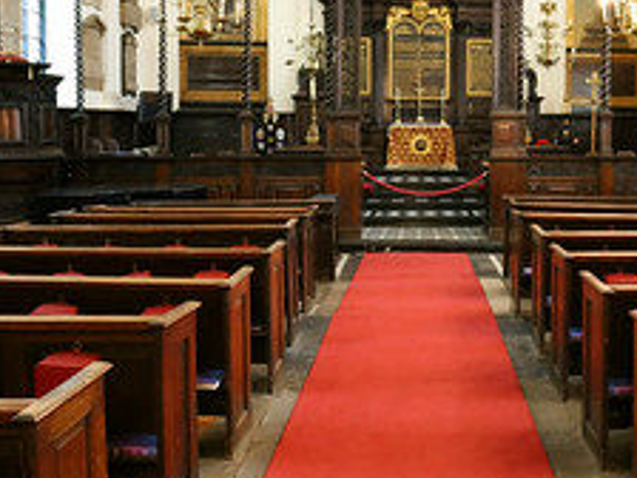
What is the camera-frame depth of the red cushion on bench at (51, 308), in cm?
385.7
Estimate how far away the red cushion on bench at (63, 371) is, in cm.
304.1
